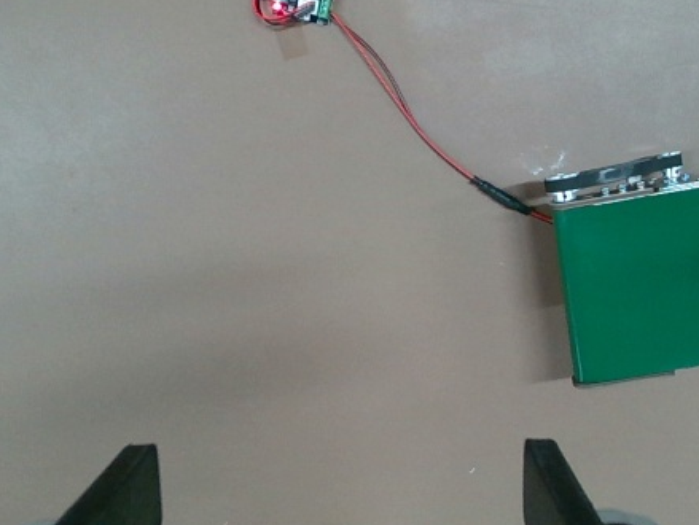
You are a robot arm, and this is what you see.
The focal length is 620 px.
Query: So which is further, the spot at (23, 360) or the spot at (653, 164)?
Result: spot at (23, 360)
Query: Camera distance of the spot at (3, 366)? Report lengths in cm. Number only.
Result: 61.6
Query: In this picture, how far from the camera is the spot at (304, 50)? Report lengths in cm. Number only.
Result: 53.5
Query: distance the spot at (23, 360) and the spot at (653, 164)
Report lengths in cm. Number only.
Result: 60.3
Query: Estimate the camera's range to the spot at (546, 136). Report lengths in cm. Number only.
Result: 53.6
